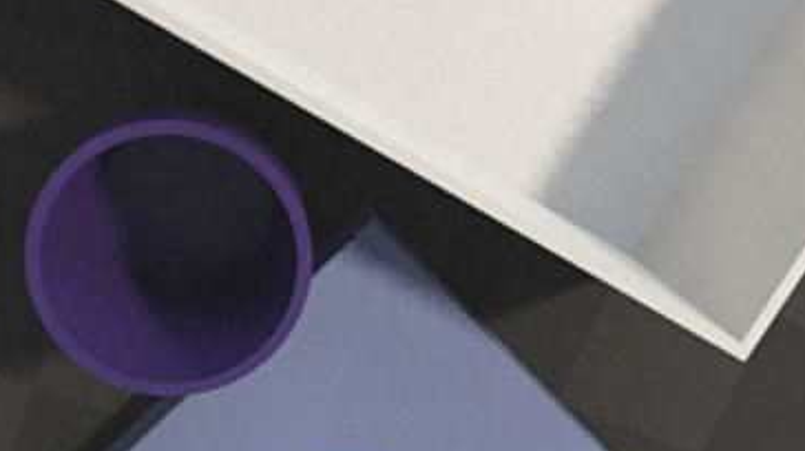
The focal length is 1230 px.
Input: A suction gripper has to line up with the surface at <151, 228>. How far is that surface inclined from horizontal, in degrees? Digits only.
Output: 0
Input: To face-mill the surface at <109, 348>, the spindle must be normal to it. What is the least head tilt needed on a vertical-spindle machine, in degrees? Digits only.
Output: 89
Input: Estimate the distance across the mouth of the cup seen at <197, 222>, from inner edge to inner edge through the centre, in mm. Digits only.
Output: 56
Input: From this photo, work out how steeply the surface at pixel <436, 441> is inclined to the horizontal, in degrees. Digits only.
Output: 0
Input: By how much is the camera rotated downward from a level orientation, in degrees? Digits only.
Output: 76
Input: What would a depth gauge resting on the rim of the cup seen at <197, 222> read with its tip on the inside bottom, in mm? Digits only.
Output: 65
